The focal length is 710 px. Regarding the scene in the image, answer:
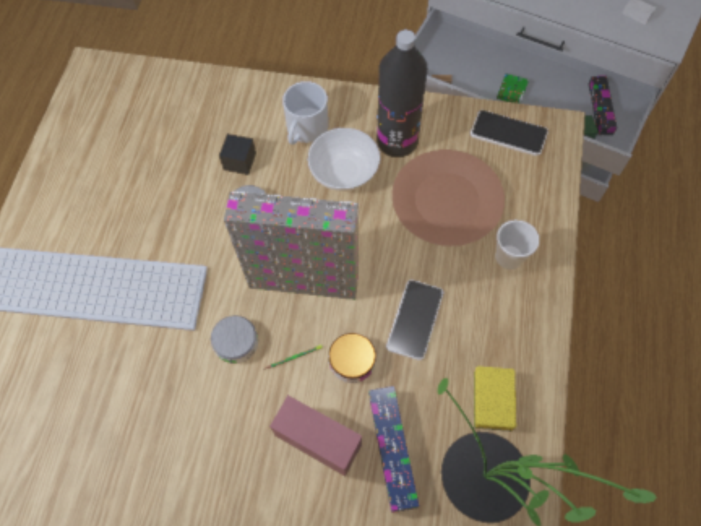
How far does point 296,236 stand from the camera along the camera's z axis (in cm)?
112.3

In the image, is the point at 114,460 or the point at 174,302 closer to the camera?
the point at 114,460

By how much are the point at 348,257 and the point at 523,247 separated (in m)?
0.382

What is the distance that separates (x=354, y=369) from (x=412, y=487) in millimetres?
218

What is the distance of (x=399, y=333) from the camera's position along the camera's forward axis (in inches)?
51.51

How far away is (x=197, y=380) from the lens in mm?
1284

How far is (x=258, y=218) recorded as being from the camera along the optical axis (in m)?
1.100

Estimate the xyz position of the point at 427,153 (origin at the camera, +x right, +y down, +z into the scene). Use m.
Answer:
(0.157, -0.225, 1.457)

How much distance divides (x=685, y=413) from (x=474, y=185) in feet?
3.820

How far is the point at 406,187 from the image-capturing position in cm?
143.2

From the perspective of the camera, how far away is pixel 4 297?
4.386ft

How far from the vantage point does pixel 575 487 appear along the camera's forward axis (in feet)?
6.741

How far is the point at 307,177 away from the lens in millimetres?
1459

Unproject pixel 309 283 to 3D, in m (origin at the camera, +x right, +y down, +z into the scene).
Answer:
(-0.076, 0.037, 1.296)

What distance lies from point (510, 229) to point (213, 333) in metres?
0.582

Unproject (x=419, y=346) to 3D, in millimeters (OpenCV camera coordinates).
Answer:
(124, 151, 1298)

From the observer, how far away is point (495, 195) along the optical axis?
1.418m

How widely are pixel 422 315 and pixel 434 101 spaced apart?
49.6cm

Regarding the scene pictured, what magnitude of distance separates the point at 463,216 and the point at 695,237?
51.62 inches
